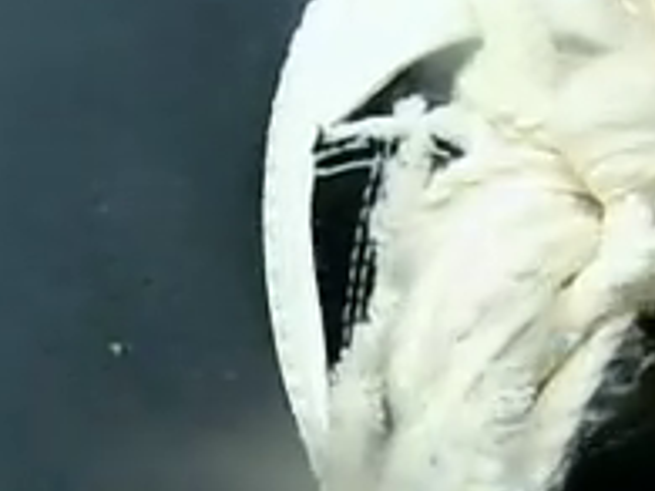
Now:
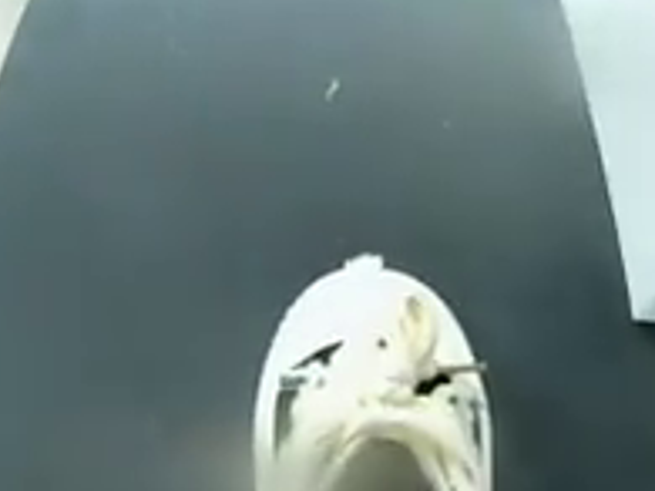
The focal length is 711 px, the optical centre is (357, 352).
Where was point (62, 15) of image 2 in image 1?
out of view
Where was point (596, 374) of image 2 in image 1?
out of view
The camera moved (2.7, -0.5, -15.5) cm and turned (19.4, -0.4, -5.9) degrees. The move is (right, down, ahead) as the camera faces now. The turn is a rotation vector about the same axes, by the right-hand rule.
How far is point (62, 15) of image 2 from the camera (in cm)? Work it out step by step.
Match in image 1: out of view, so can't triangulate
Estimated depth ~ 39.7 cm
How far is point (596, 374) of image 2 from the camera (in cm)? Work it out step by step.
Match in image 1: out of view, so can't triangulate
Estimated depth ~ 34.5 cm
